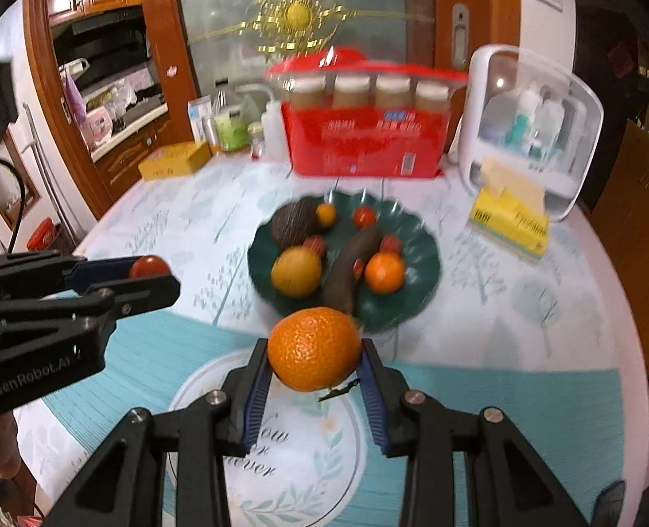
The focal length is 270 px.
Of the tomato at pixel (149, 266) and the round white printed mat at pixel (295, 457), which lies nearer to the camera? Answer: the tomato
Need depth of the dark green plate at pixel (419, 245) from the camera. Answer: 13.3 inches
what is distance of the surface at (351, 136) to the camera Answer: 16.3 inches
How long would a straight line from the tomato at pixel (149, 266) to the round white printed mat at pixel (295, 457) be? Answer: 7.9 inches
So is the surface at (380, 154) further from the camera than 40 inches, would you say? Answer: nope
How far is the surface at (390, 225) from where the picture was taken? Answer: 14.9 inches
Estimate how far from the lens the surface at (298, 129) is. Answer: 16.1 inches
